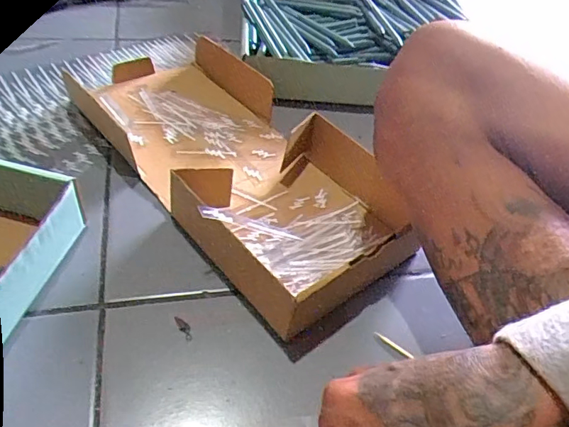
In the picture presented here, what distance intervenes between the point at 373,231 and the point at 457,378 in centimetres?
24.3

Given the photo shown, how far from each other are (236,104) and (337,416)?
397 mm

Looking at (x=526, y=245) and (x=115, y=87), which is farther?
(x=115, y=87)

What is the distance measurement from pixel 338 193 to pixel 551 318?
11.03 inches

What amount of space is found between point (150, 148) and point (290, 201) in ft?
0.477

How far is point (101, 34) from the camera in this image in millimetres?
612

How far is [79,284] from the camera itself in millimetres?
382

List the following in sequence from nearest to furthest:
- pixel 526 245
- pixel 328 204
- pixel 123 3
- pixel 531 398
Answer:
pixel 531 398 < pixel 526 245 < pixel 328 204 < pixel 123 3

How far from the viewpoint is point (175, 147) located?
1.618 ft

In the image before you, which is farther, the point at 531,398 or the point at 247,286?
the point at 247,286

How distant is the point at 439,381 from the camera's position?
0.207m

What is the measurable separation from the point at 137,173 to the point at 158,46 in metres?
0.228

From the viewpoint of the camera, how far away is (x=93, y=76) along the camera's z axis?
0.563m

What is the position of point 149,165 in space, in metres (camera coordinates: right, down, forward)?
(-0.126, -0.045, 0.469)

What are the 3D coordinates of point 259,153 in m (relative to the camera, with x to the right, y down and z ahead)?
(-0.025, -0.060, 0.503)

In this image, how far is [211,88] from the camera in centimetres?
56.1

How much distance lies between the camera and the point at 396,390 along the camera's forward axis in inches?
8.45

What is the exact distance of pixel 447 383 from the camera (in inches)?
8.07

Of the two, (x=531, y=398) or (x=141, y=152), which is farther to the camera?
(x=141, y=152)

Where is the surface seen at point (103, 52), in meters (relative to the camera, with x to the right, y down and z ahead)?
(-0.218, -0.194, 0.609)

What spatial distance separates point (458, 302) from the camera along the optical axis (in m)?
0.318

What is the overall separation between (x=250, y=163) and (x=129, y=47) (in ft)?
0.829

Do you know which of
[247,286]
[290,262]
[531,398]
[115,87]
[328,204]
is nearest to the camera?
[531,398]
